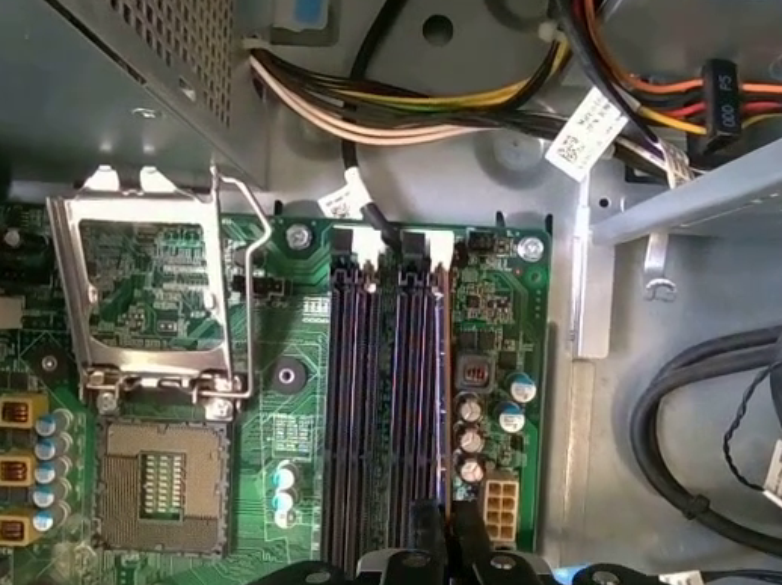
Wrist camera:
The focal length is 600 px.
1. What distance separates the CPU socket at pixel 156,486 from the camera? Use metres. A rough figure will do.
~0.19 metres.
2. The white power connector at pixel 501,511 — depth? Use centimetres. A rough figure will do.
~18 centimetres.
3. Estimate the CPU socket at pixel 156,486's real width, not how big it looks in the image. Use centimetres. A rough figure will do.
~4 centimetres.
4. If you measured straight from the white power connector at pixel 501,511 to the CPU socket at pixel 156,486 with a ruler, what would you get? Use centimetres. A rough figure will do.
~11 centimetres.
